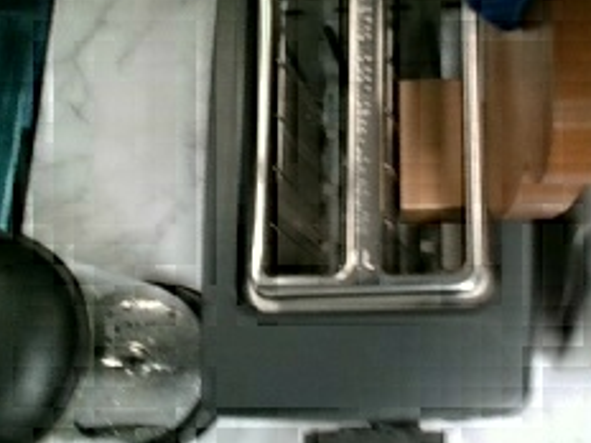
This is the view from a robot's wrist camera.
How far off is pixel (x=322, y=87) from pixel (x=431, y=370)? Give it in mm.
The distance is about 195 millimetres.

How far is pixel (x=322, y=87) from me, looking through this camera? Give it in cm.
Depth: 43.6 centimetres.

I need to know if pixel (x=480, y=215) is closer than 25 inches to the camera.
Yes.

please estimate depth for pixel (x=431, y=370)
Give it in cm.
I'd estimate 29.5 centimetres.

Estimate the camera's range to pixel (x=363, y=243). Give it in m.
Roughly 0.312 metres.

